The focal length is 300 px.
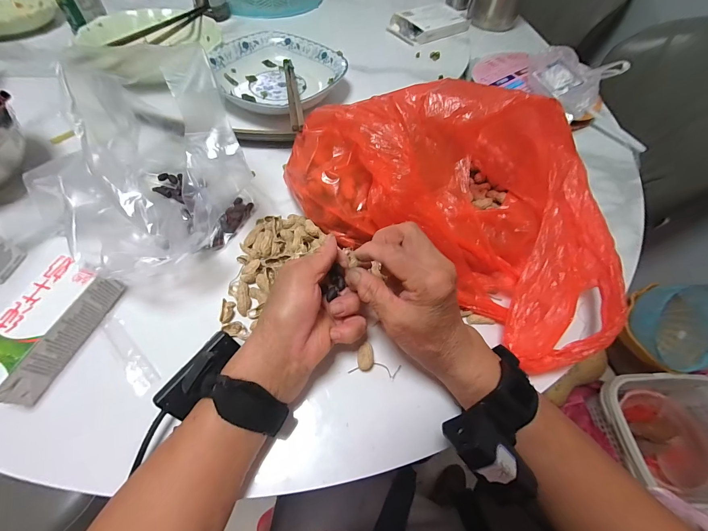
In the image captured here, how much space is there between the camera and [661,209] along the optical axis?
1.108m

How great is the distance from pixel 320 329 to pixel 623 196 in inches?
18.80

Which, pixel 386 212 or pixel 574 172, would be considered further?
pixel 574 172

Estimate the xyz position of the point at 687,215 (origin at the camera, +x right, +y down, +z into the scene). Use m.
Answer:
(1.180, -0.176, 1.070)

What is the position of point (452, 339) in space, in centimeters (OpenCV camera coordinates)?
(7.5, 5.6, 23.0)

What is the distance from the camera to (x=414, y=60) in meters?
0.549

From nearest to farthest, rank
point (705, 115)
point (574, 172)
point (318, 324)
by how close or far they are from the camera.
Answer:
point (318, 324), point (574, 172), point (705, 115)

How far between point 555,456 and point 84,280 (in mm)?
411

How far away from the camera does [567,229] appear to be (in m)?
0.331

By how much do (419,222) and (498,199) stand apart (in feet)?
0.497

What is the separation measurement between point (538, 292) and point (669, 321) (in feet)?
3.685

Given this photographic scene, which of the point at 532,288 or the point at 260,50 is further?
the point at 260,50

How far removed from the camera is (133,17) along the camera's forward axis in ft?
1.614

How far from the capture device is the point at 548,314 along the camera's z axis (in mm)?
300

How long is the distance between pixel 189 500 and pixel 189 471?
0.015m

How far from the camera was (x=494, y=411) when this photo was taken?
0.226m

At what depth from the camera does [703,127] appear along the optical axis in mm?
814

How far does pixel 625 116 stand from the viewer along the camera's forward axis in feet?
3.445

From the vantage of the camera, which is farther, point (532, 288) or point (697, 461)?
point (697, 461)

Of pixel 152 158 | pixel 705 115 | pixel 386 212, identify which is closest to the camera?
pixel 386 212

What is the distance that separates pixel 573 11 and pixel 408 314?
1329 mm

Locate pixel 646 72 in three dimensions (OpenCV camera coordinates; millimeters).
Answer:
(908, -600, 940)

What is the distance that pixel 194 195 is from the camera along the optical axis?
12.55 inches
